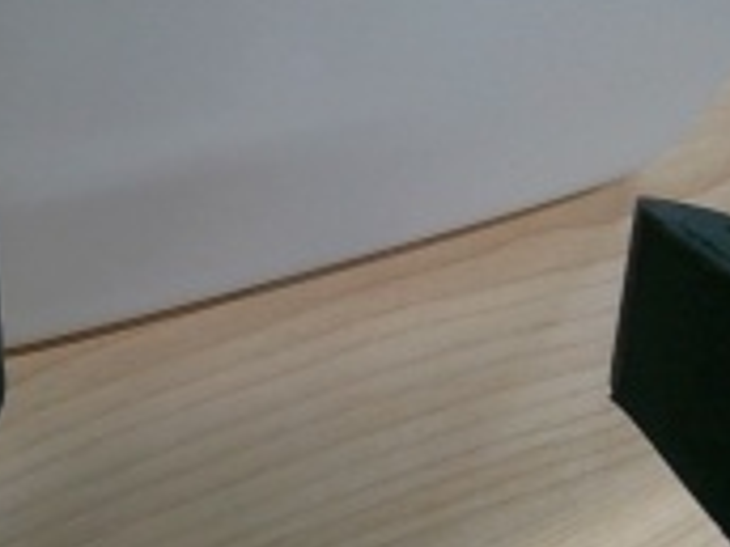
Prompt: Work out which of point (261, 31) and point (231, 430) is closer to the camera. Answer in JSON.
Response: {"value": "point (261, 31)"}

Prompt: Could you estimate how far point (388, 468) is from the camera (metres)? Answer in JSON.
Response: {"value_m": 0.22}

Prompt: If I'm looking through this camera, how far away is point (337, 481) (metres)? Answer in JSON.
Response: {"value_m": 0.21}

Prompt: Straight-line distance, point (261, 31) to point (583, 133) (metres)? Answer in JSON.
Response: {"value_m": 0.12}

Prompt: I'd like the distance from the camera to point (638, 515). I need it in metres. Answer in JSON.
Response: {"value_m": 0.23}

Prompt: whats closer to the camera point (583, 133) or point (171, 103)
Answer in JSON.
Response: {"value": "point (171, 103)"}

